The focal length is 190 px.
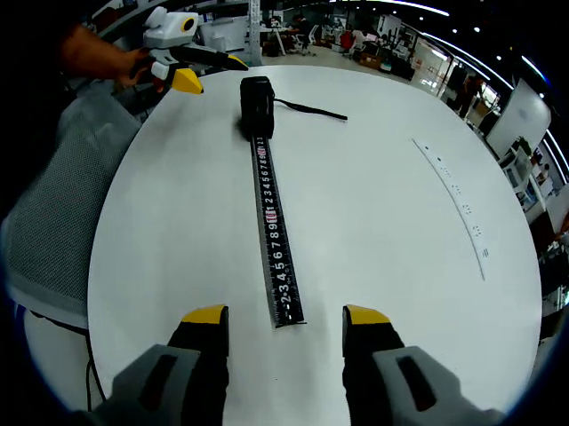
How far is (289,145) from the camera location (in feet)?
0.812

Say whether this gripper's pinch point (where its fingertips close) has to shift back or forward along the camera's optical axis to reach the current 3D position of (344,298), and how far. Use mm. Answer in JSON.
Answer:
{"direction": "forward", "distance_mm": 29}

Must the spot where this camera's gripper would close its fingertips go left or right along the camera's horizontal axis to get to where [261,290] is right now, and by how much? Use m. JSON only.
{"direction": "left", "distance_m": 0.027}

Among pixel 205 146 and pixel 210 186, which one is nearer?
pixel 210 186

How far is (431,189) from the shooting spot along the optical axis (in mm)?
228

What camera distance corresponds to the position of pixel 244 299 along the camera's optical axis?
0.151m

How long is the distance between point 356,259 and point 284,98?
0.329 m

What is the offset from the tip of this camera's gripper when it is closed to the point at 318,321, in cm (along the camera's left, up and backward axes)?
(-2.3, -2.6, -1.9)

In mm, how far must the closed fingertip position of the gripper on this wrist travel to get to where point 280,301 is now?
18

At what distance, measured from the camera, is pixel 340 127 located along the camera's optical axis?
0.917 ft

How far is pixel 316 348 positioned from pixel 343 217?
0.437 ft

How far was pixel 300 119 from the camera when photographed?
283 mm

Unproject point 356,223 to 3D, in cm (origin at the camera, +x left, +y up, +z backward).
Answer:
(-7.4, -0.3, -19.3)

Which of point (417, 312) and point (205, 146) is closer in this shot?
point (417, 312)

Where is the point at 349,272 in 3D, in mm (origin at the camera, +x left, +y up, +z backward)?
(-59, -50, -167)

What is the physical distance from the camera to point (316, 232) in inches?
7.32

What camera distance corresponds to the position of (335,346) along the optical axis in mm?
133

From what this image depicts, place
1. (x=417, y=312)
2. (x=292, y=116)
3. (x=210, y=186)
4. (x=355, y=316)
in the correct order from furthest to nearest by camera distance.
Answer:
(x=292, y=116) → (x=210, y=186) → (x=417, y=312) → (x=355, y=316)

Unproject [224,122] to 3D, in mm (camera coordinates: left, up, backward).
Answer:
(107, 164, -275)

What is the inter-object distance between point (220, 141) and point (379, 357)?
294 millimetres

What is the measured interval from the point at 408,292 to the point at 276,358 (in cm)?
14.5

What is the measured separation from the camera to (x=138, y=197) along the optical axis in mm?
197

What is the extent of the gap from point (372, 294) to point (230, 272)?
0.135 metres

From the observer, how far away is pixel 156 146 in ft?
0.814

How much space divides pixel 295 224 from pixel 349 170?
10.7cm

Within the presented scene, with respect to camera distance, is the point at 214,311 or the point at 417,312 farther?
the point at 417,312

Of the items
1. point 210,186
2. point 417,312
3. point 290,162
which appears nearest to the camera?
point 417,312
